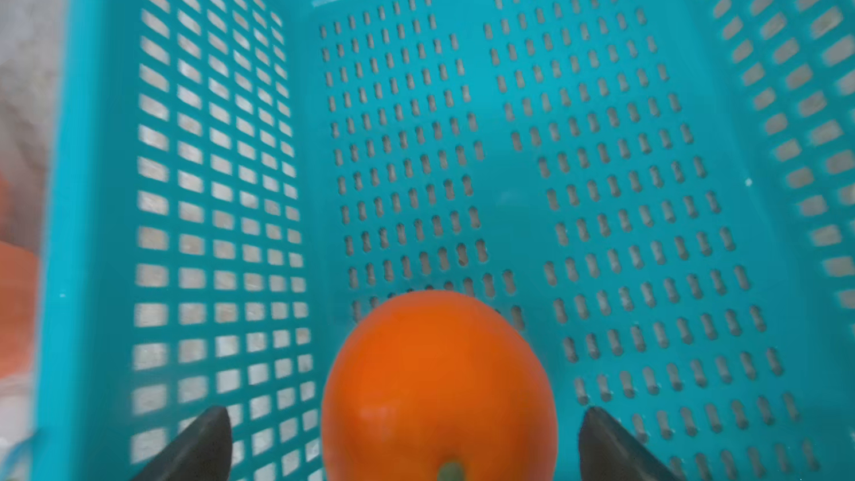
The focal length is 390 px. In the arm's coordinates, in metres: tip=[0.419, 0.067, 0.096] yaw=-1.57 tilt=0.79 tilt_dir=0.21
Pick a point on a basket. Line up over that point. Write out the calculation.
Basket: pixel (63, 135)
Where the gripper would land: (409, 414)
Error right in the image ≈ -0.093 m
Error up in the image ≈ 0.066 m
Image right, in the arm's axes = (cos(yaw), sin(yaw)) = (cos(-1.57), sin(-1.57)) = (0.001, -1.000)
Image up, in the arm's axes = (-sin(yaw), cos(yaw)) = (1.000, 0.001)
Move = error right × image right + error up × image up = -0.093 × (0.001, -1.000) + 0.066 × (1.000, 0.001) = (0.066, 0.093) m
New position = tip + move = (0.419, 0.067) + (0.066, 0.093) = (0.485, 0.160) m
Length of the move = √(0.066² + 0.093²) = 0.114 m
Already lined up (within 0.02 m)? 0.114 ≥ 0.02, so no
